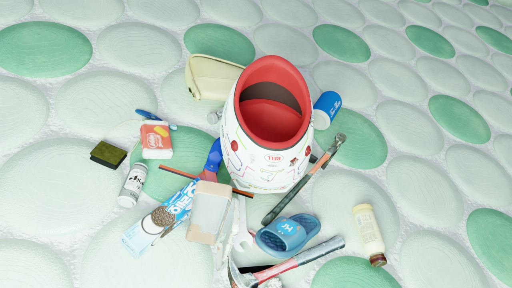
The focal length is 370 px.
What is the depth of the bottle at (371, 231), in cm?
96.2
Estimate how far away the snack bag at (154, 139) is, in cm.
97.8
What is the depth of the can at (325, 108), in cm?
122.1
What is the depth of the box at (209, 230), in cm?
76.2
